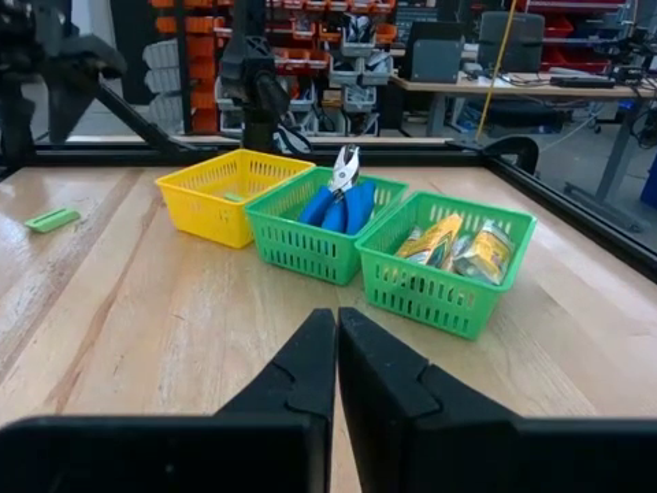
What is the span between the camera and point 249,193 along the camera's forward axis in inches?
22.38

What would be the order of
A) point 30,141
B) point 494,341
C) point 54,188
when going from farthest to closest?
point 30,141
point 54,188
point 494,341

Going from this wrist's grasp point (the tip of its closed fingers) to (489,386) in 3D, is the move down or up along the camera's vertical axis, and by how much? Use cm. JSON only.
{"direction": "down", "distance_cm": 7.3}

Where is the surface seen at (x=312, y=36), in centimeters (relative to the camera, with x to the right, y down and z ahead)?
(-7.8, -98.2, 207.4)

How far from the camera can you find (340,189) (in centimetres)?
42.9

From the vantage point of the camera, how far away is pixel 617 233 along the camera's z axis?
0.500 meters

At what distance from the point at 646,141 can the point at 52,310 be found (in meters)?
3.381

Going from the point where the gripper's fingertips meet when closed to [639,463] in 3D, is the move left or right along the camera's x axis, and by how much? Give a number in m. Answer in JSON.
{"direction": "right", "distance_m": 0.024}

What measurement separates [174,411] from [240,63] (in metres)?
0.470

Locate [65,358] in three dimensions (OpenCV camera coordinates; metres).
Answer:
(-0.182, 0.077, 0.290)

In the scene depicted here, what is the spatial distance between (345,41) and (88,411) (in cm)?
206.5

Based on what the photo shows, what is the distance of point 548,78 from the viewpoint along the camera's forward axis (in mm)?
2502

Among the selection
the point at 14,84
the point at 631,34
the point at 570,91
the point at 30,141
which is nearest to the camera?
the point at 14,84

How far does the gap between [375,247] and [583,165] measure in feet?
12.135

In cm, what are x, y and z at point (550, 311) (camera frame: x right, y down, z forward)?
(18.4, 5.4, 38.3)

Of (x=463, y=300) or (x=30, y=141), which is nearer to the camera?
(x=463, y=300)

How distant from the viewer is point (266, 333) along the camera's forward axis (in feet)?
1.085

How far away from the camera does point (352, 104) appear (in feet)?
7.037

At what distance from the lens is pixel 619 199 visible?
122.54 inches

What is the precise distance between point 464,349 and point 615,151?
3097 millimetres

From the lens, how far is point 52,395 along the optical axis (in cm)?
26.1

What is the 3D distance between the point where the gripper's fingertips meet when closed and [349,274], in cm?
28.3

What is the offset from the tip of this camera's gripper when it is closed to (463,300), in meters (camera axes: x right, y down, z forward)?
(0.093, 0.019, 0.212)

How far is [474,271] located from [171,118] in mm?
2707

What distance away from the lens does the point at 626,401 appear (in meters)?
0.298

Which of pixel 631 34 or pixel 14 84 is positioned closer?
pixel 14 84

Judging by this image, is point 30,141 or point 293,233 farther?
point 30,141
